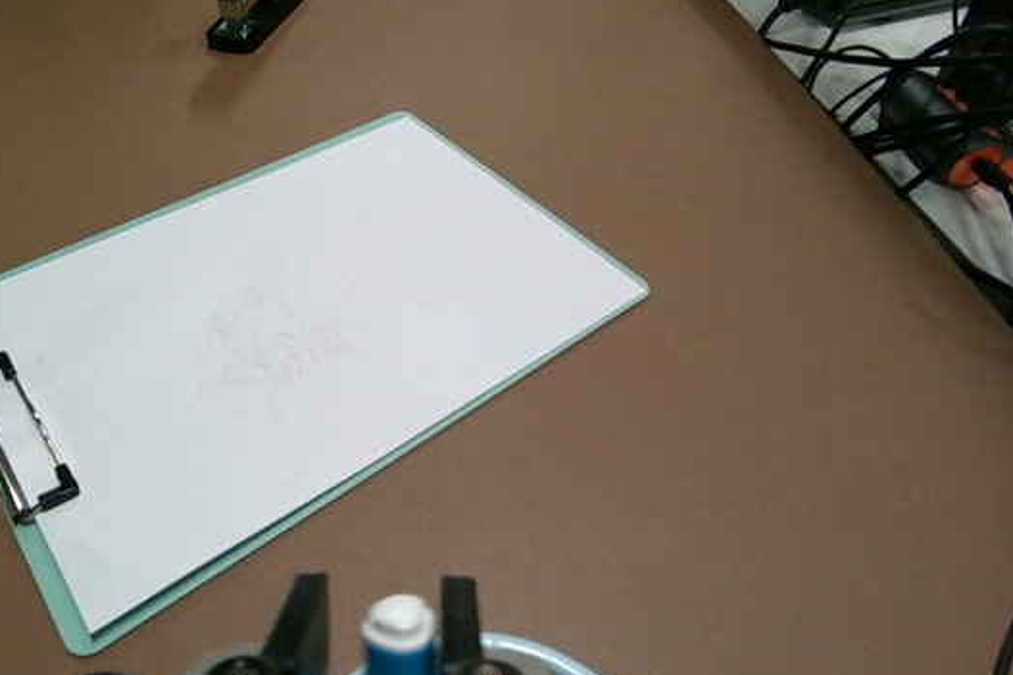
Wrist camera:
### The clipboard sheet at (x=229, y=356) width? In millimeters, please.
279 mm

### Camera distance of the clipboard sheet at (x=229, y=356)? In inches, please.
14.0 in

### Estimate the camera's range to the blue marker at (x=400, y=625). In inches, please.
5.9 in

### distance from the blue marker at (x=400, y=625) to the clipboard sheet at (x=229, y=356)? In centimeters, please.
23.2 cm

